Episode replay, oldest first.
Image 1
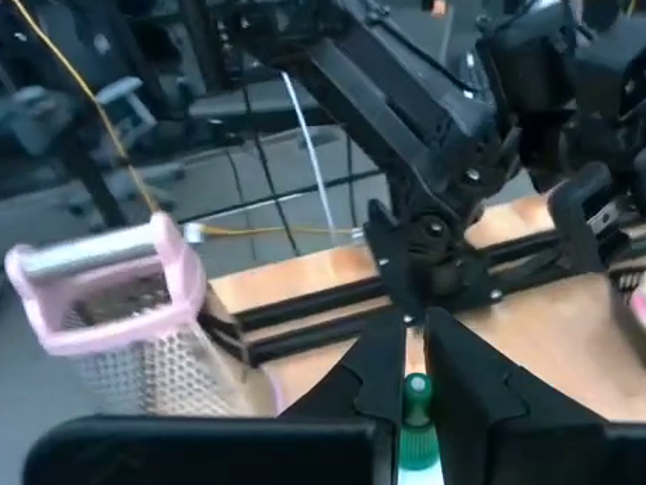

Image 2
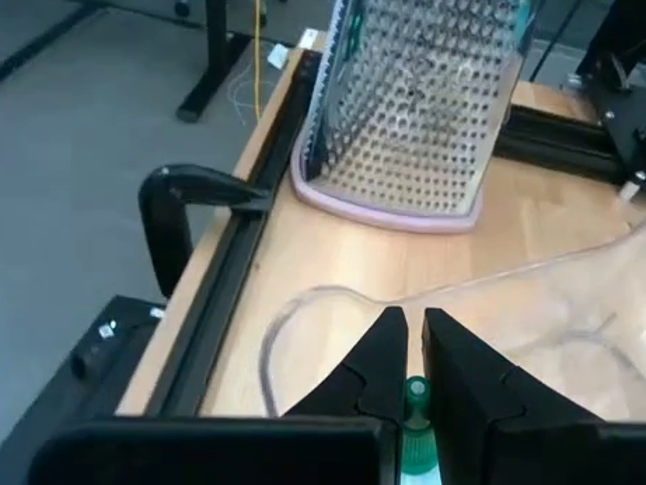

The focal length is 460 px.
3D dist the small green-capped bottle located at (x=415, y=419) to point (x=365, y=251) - 0.222 m
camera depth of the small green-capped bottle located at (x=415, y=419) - 0.092 m
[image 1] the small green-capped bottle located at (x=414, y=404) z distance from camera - 0.092 m
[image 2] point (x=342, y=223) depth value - 0.329 m
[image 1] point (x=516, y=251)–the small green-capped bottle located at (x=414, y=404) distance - 0.510 m
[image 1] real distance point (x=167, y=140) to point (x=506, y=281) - 2.937 m
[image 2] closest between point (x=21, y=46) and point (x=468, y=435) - point (x=468, y=435)
